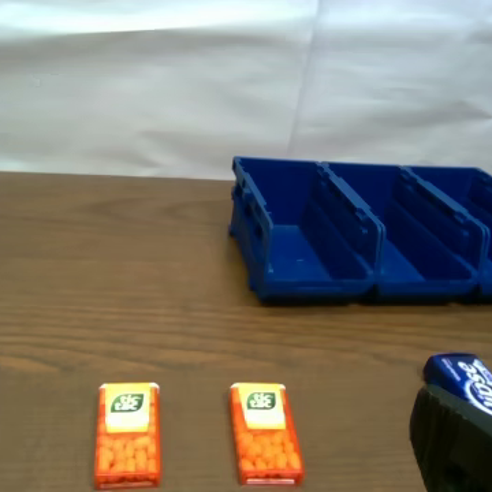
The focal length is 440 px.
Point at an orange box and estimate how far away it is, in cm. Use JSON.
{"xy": [267, 442], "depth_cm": 25.8}
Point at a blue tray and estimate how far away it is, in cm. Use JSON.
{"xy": [369, 231], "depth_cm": 37.2}
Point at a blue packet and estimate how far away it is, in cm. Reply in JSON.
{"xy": [454, 371], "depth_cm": 30.8}
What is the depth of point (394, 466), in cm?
26.8
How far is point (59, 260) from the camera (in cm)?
42.0
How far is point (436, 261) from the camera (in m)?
0.424
